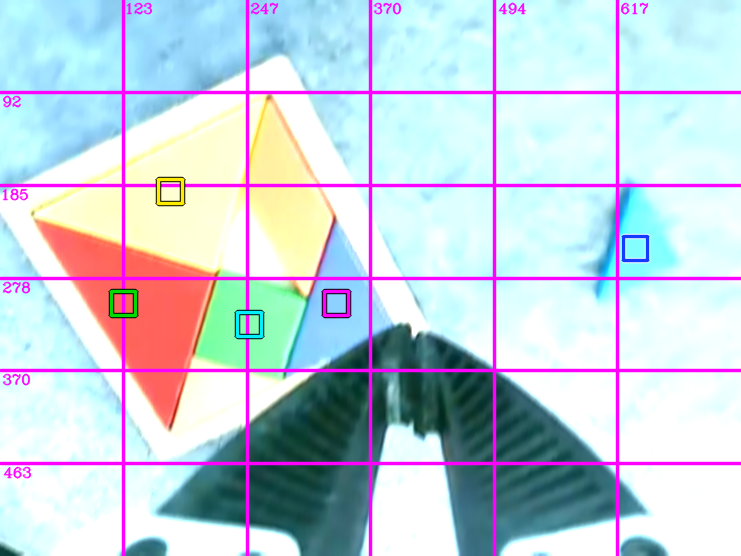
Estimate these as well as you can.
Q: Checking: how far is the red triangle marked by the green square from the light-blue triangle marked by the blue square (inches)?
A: About 7.8 in.
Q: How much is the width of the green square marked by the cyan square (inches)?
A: About 1.3 in.
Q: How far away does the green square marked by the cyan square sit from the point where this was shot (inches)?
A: About 9.6 in.
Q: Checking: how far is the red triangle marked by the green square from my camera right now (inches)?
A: About 9.4 in.
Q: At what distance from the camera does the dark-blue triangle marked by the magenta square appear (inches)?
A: About 9.6 in.
